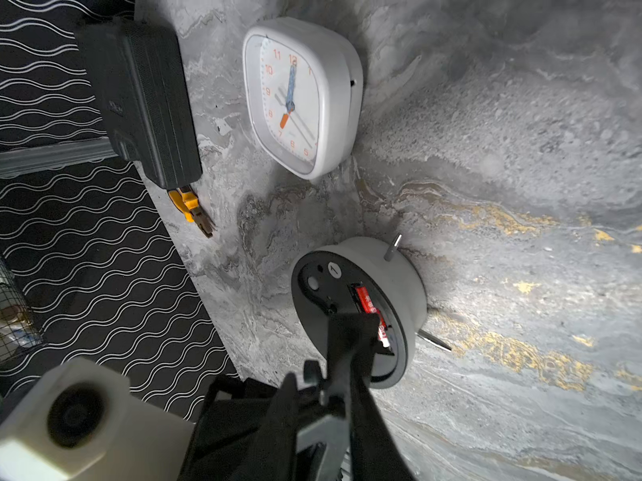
Prompt: Quick one: depth of the battery at (365, 299)? [inches]
Response: 7.8

Prompt: point (563, 224) vs the alarm at (409, 292), which is further away
Response: alarm at (409, 292)

Prompt: Estimate how far from the lens the tabletop at (535, 166) is. [inches]
Response: 5.6

Prompt: Give me the range from the camera to point (356, 202). [inches]
Response: 9.3

